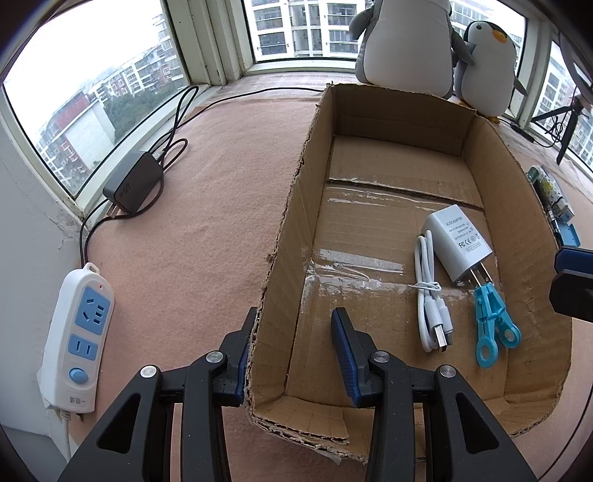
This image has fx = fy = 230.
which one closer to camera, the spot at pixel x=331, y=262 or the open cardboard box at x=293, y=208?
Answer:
The open cardboard box at x=293, y=208
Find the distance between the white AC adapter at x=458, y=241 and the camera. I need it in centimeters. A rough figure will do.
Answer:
Roughly 12 cm
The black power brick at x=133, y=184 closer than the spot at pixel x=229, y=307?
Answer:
No
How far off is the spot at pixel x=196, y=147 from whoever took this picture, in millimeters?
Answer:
Roughly 254 mm
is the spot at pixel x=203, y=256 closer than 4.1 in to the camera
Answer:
No
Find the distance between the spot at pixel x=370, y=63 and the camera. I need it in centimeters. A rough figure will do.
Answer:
Roughly 26 cm
